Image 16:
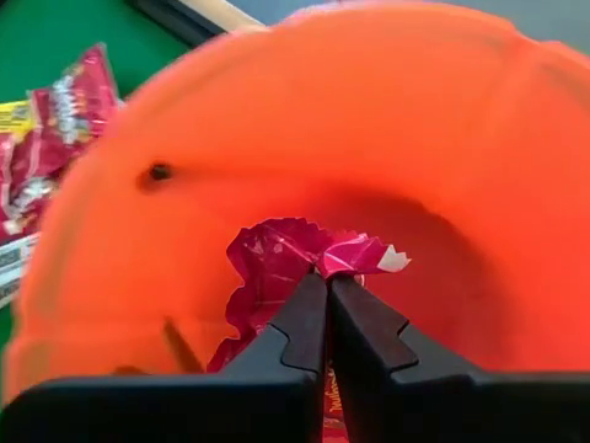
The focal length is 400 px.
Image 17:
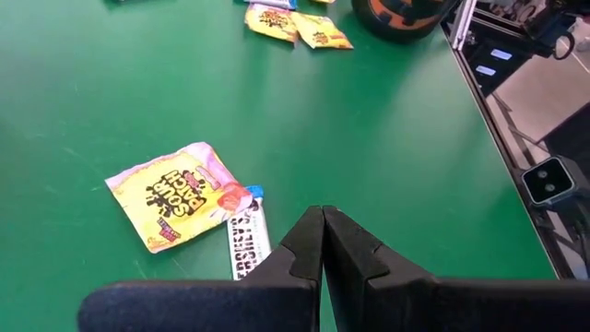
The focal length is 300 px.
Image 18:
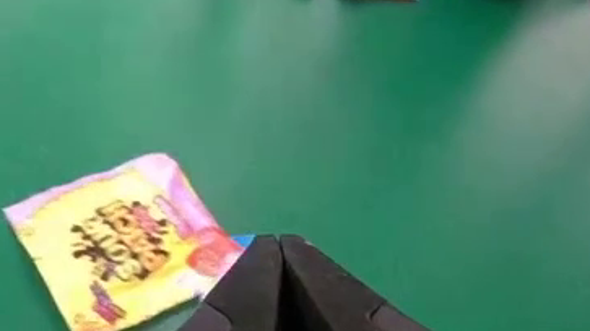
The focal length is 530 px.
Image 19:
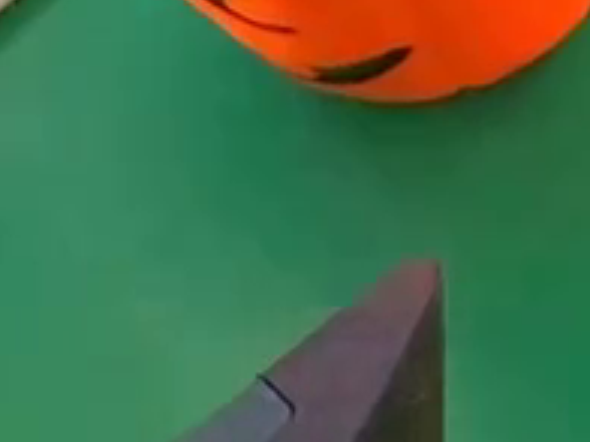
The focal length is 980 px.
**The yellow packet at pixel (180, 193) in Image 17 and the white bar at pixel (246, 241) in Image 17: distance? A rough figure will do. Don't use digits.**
sixty millimetres

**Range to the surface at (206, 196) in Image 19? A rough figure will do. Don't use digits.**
three hundred forty-eight millimetres

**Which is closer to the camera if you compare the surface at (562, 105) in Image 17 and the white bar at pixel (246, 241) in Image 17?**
the white bar at pixel (246, 241) in Image 17

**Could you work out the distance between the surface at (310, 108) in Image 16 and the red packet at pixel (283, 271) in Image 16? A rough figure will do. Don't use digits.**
sixty-six millimetres

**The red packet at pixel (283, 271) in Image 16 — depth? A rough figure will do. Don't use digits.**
one hundred fifteen millimetres

